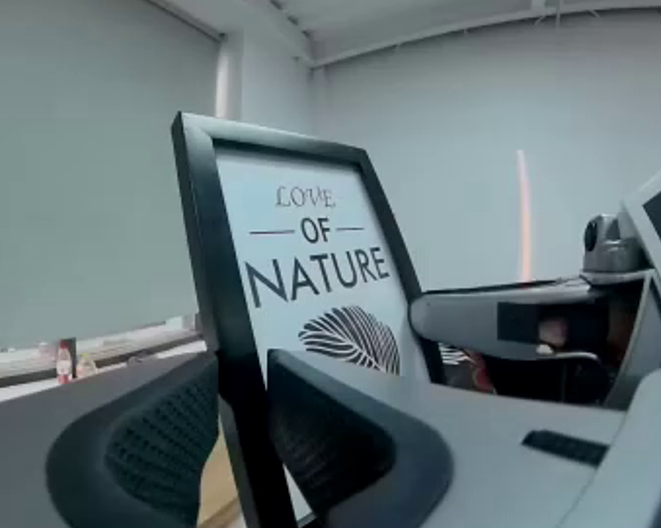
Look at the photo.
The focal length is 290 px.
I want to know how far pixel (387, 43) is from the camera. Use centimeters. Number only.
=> 248.3
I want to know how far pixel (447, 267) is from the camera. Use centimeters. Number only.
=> 280.7
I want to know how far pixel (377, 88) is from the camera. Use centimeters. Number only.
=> 276.0
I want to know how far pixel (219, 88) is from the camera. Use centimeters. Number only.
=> 196.6
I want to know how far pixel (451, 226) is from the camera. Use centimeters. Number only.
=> 275.0
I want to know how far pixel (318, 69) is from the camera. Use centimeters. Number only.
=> 287.5
